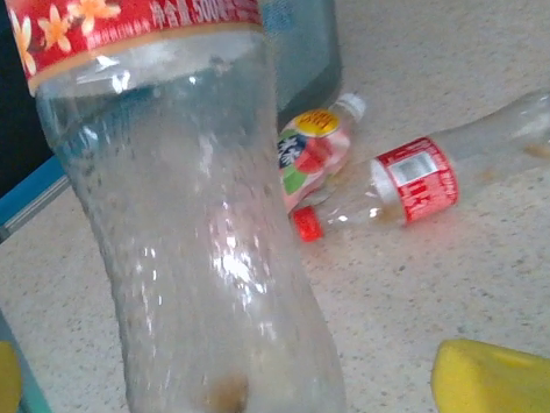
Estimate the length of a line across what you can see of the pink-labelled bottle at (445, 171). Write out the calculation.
True span ≈ 5.7 cm
Endpoints: (431, 135), (458, 201)
Span in the image = √((458 − 431)² + (201 − 135)²) = 71 px
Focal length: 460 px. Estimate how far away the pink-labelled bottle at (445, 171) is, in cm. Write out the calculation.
Depth = focal length × true span ÷ span in the image = 460 × 5.7 ÷ 71 = 36.9 cm
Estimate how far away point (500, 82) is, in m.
0.462
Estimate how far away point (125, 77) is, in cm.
9.5
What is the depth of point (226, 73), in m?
0.100
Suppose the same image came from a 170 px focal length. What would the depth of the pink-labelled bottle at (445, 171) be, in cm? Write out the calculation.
Depth = focal length × true span ÷ span in the image = 170 × 5.7 ÷ 71 = 13.6 cm
